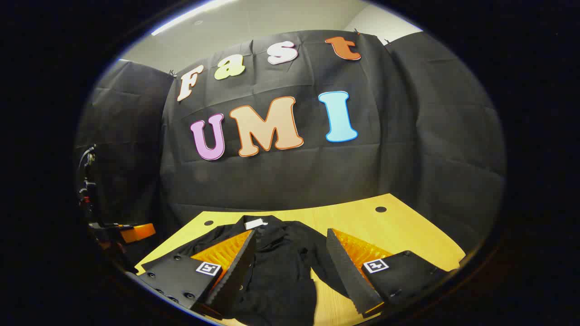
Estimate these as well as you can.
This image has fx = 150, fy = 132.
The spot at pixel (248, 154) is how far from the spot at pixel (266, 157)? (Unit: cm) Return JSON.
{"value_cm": 10.4}

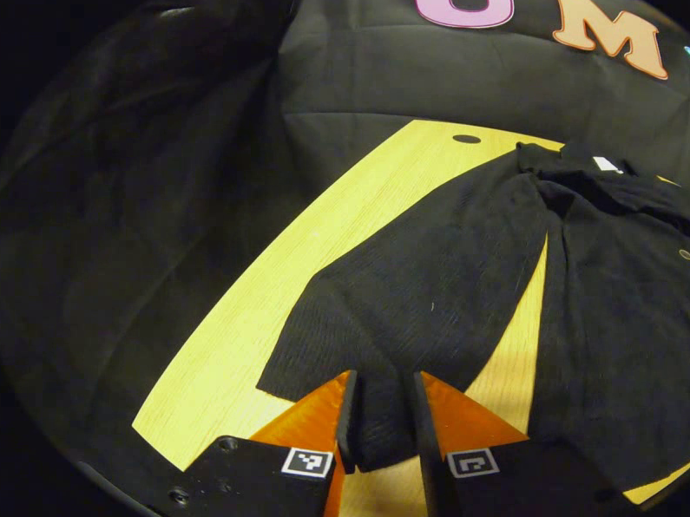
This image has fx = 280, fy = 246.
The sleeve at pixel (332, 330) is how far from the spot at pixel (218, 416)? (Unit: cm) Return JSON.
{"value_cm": 9.6}

